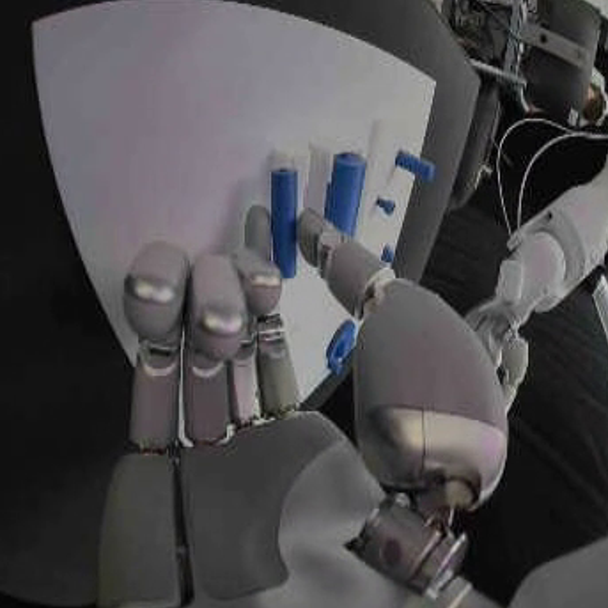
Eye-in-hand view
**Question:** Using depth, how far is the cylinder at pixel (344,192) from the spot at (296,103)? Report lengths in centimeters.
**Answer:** approx. 5.7cm

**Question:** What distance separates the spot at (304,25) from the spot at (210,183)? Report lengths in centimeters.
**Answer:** approx. 9.2cm

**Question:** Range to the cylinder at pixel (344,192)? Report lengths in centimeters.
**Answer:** approx. 15.4cm

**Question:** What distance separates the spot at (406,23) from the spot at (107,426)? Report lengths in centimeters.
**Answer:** approx. 37.6cm

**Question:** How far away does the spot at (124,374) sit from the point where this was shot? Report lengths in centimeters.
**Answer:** approx. 12.7cm

